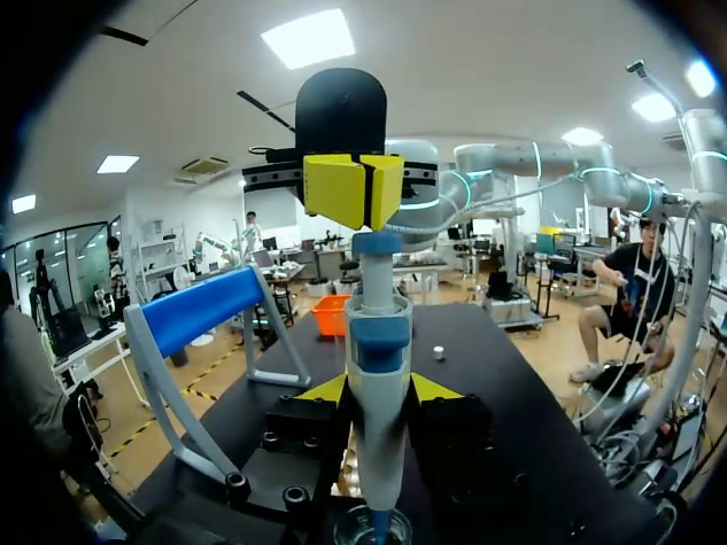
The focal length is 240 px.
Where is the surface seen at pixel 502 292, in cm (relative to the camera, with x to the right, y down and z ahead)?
(137.2, 18.2, 213.5)

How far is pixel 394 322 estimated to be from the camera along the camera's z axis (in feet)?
0.278

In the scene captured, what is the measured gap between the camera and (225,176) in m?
3.894

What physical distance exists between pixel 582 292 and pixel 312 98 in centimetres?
437.6

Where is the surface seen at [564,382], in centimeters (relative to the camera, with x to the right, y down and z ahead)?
(140.7, 76.2, 114.6)

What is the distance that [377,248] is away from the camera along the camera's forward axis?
0.092 meters

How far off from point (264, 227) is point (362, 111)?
21.008ft

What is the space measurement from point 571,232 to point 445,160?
3.197 m

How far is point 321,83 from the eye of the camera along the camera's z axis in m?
0.136

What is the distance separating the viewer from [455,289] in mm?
3798

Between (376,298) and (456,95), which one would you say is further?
(456,95)

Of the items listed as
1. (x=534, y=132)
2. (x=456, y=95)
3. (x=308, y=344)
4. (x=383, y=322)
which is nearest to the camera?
(x=383, y=322)

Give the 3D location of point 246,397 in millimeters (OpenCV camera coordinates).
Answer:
(-258, 265, 434)

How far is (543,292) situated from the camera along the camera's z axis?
9.964ft

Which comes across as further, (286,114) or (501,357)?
(286,114)

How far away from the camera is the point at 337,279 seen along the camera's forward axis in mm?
4388

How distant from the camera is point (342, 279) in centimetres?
357.5

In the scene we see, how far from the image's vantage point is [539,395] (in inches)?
12.86

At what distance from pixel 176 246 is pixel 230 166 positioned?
1.901 meters

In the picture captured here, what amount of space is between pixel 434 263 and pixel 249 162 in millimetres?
3784

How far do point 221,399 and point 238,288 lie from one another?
27.0cm

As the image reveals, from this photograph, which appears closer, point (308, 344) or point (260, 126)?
point (308, 344)

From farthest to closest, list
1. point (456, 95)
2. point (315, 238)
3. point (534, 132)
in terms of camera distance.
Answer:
point (315, 238), point (534, 132), point (456, 95)
